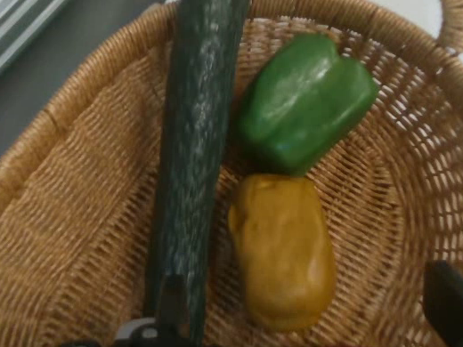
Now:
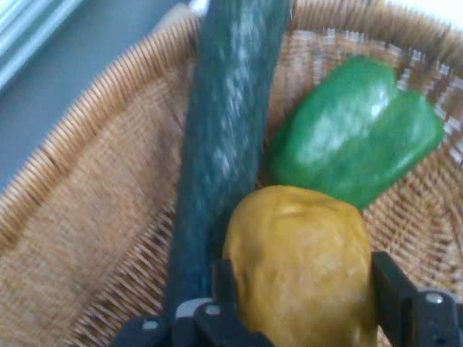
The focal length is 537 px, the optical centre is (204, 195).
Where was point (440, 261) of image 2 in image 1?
[382, 201]
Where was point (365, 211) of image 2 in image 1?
[318, 164]
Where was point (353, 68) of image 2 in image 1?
[303, 41]
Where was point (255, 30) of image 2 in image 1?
[224, 9]
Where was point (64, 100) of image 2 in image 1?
[51, 85]
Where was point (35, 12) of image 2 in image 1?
[24, 6]
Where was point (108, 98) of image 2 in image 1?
[99, 68]
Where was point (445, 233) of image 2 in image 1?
[385, 179]
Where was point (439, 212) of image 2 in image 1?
[380, 162]
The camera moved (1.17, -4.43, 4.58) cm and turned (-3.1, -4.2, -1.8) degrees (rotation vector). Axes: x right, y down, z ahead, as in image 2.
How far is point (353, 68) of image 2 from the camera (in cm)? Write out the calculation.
Same point in image 1: (303, 41)
Lens distortion: small
Without the rotation = (303, 41) rotated by (3.1, 4.2, 1.8) degrees = (352, 10)
Parallax in y = 10 - 68 = -58 px
Pixels from centre = 10 - 195 = -185 px
Depth = (focal length · move down - pixels from centre · move ahead) / parallax = (537 · (-4.43) - (-185) · 4.58) / (-58) = (-2378.91 - (-847.3)) / (-58) = -1531.61 / (-58) = 26.4 cm
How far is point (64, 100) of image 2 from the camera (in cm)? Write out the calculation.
Same point in image 1: (51, 85)
Lens distortion: small
Without the rotation = (51, 85) rotated by (3.1, 4.2, 1.8) degrees = (95, 52)
Parallax in y = 52 - 100 = -48 px
Pixels from centre = 52 - 195 = -143 px
Depth = (focal length · move down - pixels from centre · move ahead) / parallax = (537 · (-4.43) - (-143) · 4.58) / (-48) = (-2378.91 - (-654.94)) / (-48) = -1723.97 / (-48) = 35.9 cm
